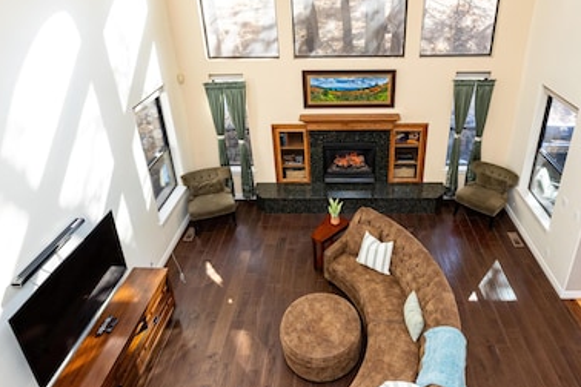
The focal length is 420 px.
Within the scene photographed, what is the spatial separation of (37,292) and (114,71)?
249cm

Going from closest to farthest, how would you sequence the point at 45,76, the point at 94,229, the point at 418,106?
1. the point at 45,76
2. the point at 94,229
3. the point at 418,106

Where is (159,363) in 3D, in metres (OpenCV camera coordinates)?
(-1.41, 1.84, 5.10)

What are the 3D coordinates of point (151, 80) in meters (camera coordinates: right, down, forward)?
(-1.90, -1.59, 5.95)

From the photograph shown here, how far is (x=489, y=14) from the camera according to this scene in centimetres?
594

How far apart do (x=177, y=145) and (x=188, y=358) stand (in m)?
3.31

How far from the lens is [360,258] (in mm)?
5468

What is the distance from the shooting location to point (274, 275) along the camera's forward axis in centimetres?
612

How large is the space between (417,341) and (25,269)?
360 centimetres

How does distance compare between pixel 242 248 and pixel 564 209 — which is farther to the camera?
pixel 242 248

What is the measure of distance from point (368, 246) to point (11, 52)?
13.5 ft

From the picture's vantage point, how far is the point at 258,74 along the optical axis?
6.76 metres

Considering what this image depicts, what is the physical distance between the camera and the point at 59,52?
13.1 feet

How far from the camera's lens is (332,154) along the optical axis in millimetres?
7344

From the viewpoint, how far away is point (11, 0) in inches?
134

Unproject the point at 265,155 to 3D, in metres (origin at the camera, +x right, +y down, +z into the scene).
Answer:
(-0.41, -0.70, 7.49)

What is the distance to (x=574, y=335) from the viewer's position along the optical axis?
15.8 ft

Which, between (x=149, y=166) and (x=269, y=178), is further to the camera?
(x=269, y=178)

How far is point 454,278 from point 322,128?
3066 millimetres

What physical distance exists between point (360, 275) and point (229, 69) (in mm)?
3826

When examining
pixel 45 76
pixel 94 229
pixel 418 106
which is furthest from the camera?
pixel 418 106

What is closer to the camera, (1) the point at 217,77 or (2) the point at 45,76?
(2) the point at 45,76

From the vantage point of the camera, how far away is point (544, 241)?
570cm
